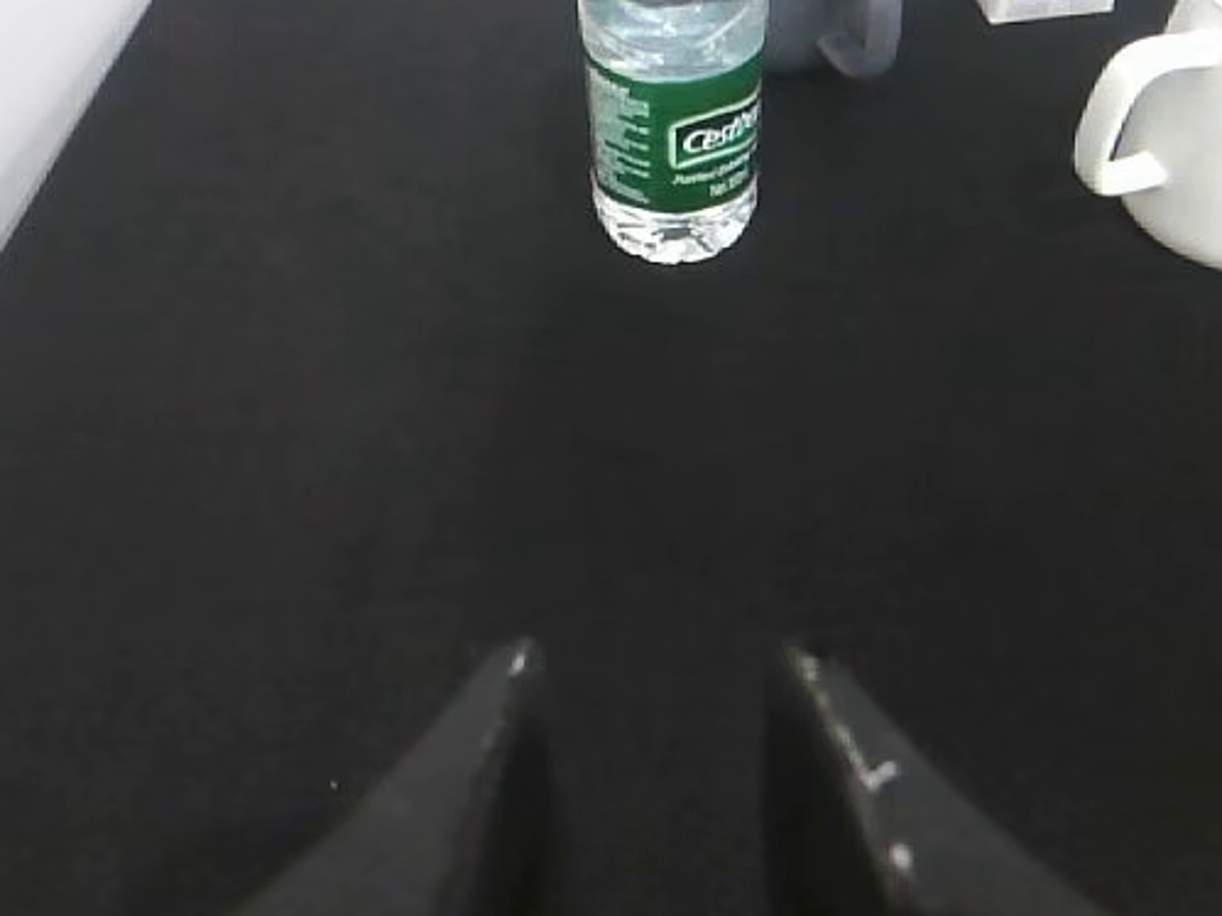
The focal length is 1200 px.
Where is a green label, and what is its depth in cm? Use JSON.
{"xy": [677, 138], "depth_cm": 37.3}
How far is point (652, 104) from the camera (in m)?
0.363
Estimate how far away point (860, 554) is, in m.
0.334
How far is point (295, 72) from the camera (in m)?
0.512
